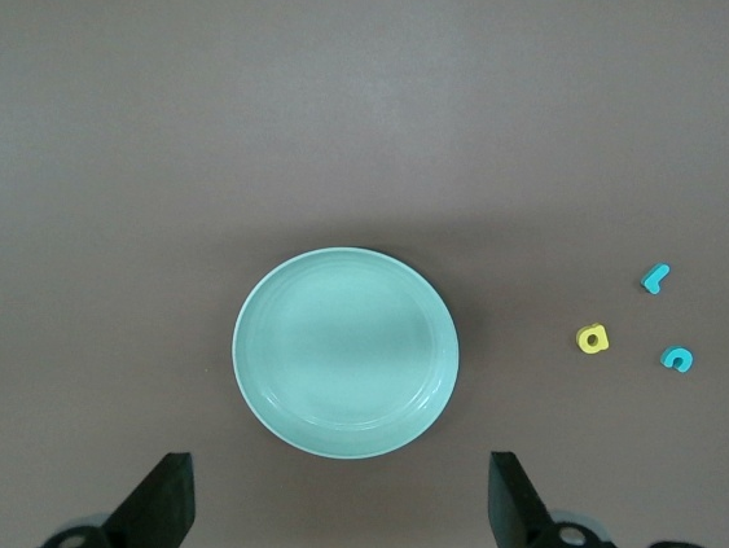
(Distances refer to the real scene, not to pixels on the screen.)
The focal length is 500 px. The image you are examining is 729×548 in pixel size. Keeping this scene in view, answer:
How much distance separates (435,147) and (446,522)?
367mm

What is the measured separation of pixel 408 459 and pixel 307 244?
230mm

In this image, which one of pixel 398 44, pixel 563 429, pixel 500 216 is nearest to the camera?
pixel 398 44

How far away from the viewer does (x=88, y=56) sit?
411mm

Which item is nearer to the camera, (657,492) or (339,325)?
(339,325)

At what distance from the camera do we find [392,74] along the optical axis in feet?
1.329

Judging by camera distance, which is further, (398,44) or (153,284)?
(153,284)

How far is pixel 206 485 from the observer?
1.645 feet

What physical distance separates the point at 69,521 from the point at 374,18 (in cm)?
56.6

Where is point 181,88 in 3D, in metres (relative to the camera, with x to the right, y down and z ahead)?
(-0.150, -0.153, 0.414)

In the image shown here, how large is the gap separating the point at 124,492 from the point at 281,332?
0.794 feet

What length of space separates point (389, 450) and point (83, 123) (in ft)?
1.270

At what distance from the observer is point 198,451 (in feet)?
1.616

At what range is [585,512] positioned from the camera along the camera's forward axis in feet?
1.614

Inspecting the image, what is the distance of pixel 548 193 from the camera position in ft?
1.387

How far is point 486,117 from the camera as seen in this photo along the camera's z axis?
0.410 m

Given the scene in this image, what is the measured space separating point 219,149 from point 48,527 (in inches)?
16.95

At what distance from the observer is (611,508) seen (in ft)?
1.608

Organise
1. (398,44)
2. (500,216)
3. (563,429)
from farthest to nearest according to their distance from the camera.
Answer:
(563,429) > (500,216) > (398,44)

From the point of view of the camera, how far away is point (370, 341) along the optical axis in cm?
45.6

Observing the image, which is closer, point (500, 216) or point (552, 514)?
point (500, 216)

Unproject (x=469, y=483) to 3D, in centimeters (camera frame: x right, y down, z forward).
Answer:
(10.3, 20.6, 49.0)

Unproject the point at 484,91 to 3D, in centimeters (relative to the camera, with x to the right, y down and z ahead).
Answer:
(9.8, -14.9, 40.5)
